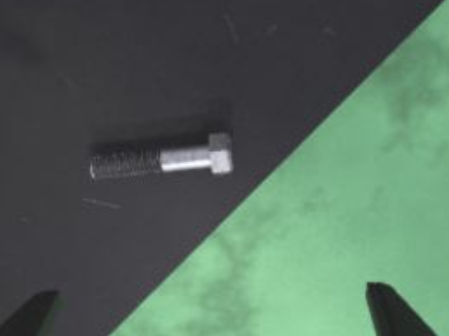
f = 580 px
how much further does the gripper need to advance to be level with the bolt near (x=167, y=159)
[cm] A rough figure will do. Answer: 7
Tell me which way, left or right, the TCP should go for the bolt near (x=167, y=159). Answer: left
